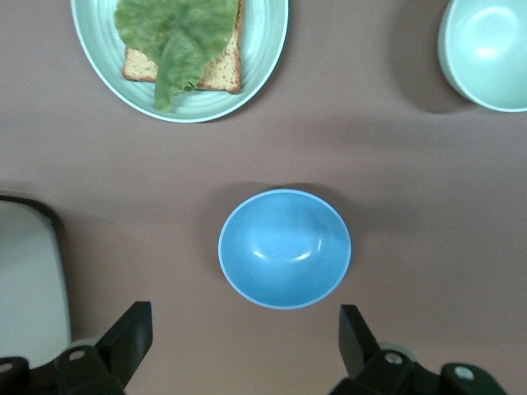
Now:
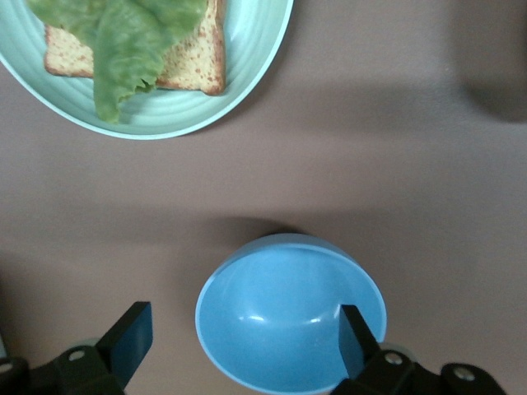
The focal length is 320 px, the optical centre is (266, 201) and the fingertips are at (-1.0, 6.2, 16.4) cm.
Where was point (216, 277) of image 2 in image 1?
[232, 219]
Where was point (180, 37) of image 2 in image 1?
[214, 55]
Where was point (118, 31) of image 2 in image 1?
[177, 52]
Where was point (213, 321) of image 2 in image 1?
[230, 252]
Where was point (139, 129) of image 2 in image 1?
[181, 116]
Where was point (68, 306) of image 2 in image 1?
[117, 255]
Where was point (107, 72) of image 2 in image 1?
[166, 77]
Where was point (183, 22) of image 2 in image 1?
[216, 46]
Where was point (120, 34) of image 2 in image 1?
[178, 54]
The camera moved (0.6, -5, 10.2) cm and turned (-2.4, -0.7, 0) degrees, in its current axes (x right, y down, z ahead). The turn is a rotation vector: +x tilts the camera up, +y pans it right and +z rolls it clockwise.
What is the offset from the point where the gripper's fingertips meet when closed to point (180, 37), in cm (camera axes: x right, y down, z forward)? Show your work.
Same point in image 1: (214, 55)
Lens distortion: small
Corrected for the turn = (214, 55) rotated by (2.4, 0.7, 0) degrees = (217, 39)
Shift in x = 217 - 180 = 37 px
Pixels from centre = 217 - 266 = -49 px
Depth = (focal length * move right - pixels from centre * move ahead) / shift = (320 * 0.6 - (-49) * 10.2) / 37 = (192 - (-499.8)) / 37 = 691.8 / 37 = 18.7 cm
Right of the camera = (x - centre x) * depth / focal length = (180 - 266) * 18.7 / 320 = -5.0 cm
Down from the camera = (y - centre y) * depth / focal length = (37 - 201) * 18.7 / 320 = -9.6 cm
Offset = (right, down, depth) - fingertips = (-5.0, -9.6, 18.7) - (-1.0, 6.2, 16.4) = (-4.0, -15.8, 2.3) cm
Between the fingers? no
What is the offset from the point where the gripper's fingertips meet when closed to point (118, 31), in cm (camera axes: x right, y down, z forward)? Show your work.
Same point in image 1: (177, 52)
Lens distortion: small
Corrected for the turn = (177, 52) rotated by (2.4, 0.7, 0) degrees = (179, 36)
Shift in x = 179 - 118 = 61 px
Pixels from centre = 179 - 266 = -87 px
Depth = (focal length * move right - pixels from centre * move ahead) / shift = (320 * 0.6 - (-87) * 10.2) / 61 = (192 - (-887.4)) / 61 = 1079.4 / 61 = 17.7 cm
Right of the camera = (x - centre x) * depth / focal length = (118 - 266) * 17.7 / 320 = -8.2 cm
Down from the camera = (y - centre y) * depth / focal length = (31 - 201) * 17.7 / 320 = -9.4 cm
Offset = (right, down, depth) - fingertips = (-8.2, -9.4, 17.7) - (-1.0, 6.2, 16.4) = (-7.2, -15.6, 1.3) cm
Between the fingers? no
